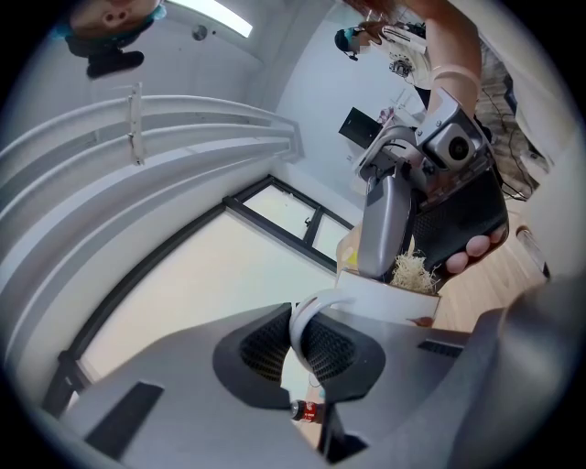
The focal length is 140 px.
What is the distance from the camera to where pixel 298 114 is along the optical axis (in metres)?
1.925

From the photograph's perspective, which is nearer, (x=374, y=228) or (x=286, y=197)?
(x=374, y=228)

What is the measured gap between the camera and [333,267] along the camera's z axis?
1.205 meters

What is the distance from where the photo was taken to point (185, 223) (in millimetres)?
879

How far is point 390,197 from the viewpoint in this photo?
0.260 feet

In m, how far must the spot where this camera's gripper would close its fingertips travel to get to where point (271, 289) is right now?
0.910

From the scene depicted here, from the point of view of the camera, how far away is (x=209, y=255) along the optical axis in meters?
0.910

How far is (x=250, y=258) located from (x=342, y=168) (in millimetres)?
2105

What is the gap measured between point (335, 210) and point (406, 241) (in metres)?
1.775

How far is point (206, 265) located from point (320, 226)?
3.985 ft

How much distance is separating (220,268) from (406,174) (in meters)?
1.028

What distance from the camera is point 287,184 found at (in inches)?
70.11

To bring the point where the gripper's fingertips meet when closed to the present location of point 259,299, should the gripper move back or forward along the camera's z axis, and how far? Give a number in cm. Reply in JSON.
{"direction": "forward", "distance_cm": 75.7}

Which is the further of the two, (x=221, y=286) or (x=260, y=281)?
(x=260, y=281)

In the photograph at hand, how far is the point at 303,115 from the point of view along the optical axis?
1.911 m

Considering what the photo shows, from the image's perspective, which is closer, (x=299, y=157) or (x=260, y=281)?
(x=260, y=281)

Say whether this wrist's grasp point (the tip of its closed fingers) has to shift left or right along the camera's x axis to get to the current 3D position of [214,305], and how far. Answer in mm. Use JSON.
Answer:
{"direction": "left", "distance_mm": 475}

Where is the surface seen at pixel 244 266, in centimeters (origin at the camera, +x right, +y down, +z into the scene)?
(-34.9, 21.0, 98.1)

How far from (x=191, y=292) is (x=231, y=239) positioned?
1.642 ft

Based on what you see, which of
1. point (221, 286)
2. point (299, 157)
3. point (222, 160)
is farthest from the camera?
point (299, 157)

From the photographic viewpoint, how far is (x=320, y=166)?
225.2cm

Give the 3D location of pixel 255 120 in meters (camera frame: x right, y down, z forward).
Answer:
(-0.473, -1.486, 1.421)

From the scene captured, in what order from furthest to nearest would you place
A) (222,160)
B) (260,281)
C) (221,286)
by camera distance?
(222,160)
(260,281)
(221,286)

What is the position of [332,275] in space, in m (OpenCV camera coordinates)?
(0.376, 0.351, 1.241)

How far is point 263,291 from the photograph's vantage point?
3.000ft

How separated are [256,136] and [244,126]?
1.045 ft

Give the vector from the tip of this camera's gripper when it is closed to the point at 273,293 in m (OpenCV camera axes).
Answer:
(-0.142, 0.342, 0.825)
